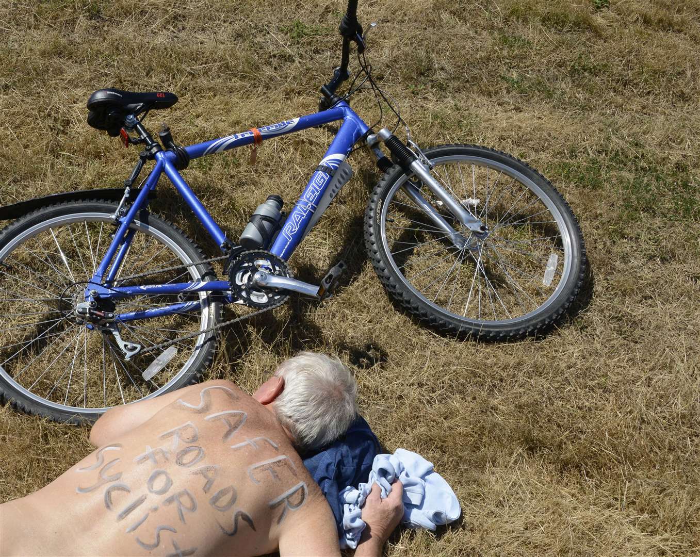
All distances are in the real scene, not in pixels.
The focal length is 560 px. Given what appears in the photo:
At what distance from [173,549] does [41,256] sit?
2.24 metres

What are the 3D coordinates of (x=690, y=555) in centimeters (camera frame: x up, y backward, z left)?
(-154, -312, -189)

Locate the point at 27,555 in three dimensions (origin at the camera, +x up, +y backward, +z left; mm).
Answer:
(-1078, -2188, 1257)

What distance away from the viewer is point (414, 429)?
3.46 meters

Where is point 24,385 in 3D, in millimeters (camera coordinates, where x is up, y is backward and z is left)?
(-641, -3363, 1949)

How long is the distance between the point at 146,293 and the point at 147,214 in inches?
19.7

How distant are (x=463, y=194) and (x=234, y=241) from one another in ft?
5.71

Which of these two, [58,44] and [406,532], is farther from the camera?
[58,44]

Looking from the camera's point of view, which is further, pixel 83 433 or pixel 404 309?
pixel 404 309

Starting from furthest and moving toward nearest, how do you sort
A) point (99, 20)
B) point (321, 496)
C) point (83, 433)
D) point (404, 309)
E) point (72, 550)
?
point (99, 20), point (404, 309), point (83, 433), point (321, 496), point (72, 550)

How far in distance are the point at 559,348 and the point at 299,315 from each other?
1756 mm

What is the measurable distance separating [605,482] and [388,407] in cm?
134

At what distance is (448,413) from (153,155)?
2.39 metres

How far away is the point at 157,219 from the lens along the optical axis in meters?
3.36

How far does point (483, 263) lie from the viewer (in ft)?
13.2

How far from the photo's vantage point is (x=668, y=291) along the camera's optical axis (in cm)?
408

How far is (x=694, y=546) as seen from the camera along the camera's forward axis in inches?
124

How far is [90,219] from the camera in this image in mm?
3340

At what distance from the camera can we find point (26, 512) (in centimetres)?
227

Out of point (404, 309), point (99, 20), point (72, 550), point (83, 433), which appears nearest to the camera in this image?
point (72, 550)

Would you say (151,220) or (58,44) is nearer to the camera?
(151,220)

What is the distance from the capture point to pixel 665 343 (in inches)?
151

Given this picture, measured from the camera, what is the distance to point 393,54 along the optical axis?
15.9 feet
